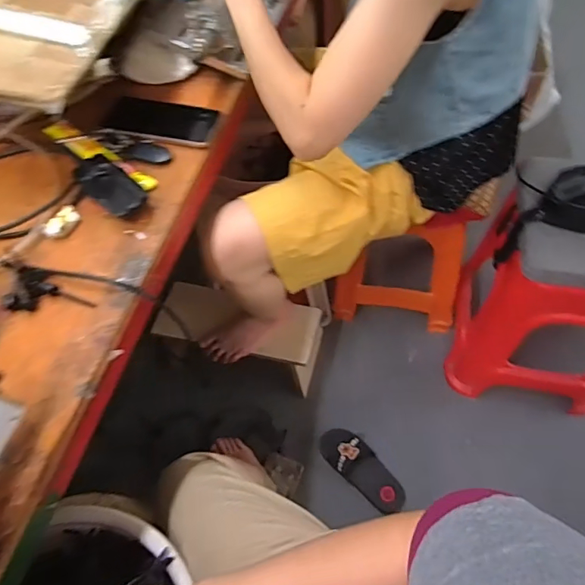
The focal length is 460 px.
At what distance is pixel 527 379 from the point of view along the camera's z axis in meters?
0.993

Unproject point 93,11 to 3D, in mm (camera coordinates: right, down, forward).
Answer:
(-246, -358, 606)

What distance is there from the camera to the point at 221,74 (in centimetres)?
73.2

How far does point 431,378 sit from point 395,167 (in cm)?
66.2

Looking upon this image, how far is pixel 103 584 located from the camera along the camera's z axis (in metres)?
0.599

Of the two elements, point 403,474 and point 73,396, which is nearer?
point 73,396

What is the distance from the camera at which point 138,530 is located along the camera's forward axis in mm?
583

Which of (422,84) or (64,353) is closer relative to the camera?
(64,353)

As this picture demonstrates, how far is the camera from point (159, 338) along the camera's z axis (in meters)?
1.143

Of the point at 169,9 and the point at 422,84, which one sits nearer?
the point at 422,84

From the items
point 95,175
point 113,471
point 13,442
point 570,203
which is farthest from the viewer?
point 113,471

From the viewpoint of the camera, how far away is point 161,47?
71.5 cm

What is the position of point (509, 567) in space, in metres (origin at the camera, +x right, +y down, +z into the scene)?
(0.114, 0.142, 0.228)

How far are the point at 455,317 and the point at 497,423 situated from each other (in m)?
0.286

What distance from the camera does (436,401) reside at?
1169 mm

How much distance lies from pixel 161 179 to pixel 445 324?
84.9 cm

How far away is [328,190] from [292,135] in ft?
0.490

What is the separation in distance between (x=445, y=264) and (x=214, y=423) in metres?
0.694

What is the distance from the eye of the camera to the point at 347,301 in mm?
1212

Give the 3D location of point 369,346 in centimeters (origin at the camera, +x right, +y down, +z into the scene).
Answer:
(22.1, 14.7, 123.7)

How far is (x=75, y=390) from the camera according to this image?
48.7 centimetres

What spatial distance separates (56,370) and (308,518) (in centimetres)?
33.7

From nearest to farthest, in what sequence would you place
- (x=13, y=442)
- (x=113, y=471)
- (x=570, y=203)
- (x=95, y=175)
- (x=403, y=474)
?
1. (x=13, y=442)
2. (x=95, y=175)
3. (x=570, y=203)
4. (x=113, y=471)
5. (x=403, y=474)
